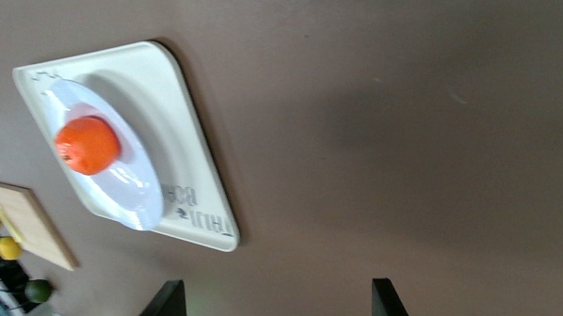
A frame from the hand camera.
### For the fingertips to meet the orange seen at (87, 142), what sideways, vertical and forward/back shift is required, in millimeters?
261 to the left; 42 up; 304 forward

